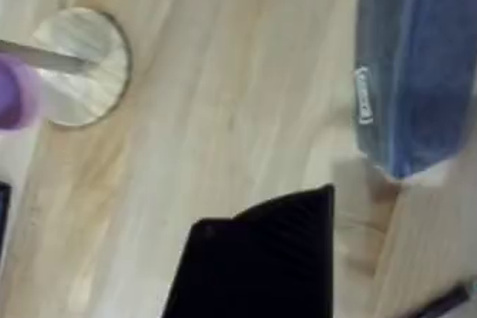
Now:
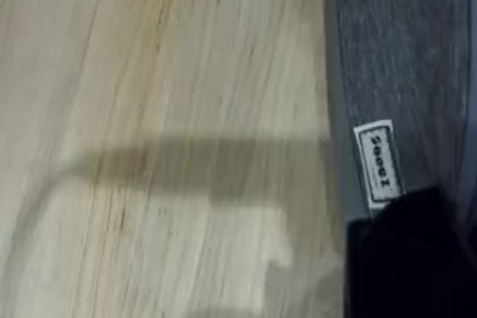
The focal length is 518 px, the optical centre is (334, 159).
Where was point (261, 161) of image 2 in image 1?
[315, 91]
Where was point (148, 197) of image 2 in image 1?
[246, 109]
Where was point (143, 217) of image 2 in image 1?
[242, 121]
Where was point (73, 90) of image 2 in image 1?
[210, 40]
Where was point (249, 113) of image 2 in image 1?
[310, 59]
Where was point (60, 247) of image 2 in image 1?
[198, 134]
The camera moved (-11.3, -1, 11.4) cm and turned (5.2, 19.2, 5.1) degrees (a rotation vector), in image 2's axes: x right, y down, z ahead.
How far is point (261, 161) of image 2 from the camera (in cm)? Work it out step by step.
Match in image 1: (315, 91)
Lens distortion: small
With the camera's turn undone = (315, 91) rotated by (-5.2, -19.2, -5.1) degrees = (129, 146)
Shift in x = 129 - 261 = -132 px
Pixels from centre = 129 - 334 = -205 px
Depth = (focal length × move right - pixels from centre × move ahead) / shift = (518 × (-11.3) - (-205) × 11.4) / (-132) = (-5853.4 - (-2337)) / (-132) = -3516.4 / (-132) = 26.6 cm
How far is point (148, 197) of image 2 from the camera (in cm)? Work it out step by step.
Match in image 1: (246, 109)
Lens distortion: small
With the camera's turn undone = (246, 109) rotated by (-5.2, -19.2, -5.1) degrees = (47, 171)
Shift in x = 47 - 148 = -101 px
Pixels from centre = 47 - 334 = -287 px
Depth = (focal length × move right - pixels from centre × move ahead) / shift = (518 × (-11.3) - (-287) × 11.4) / (-101) = (-5853.4 - (-3271.8)) / (-101) = -2581.6 / (-101) = 25.6 cm
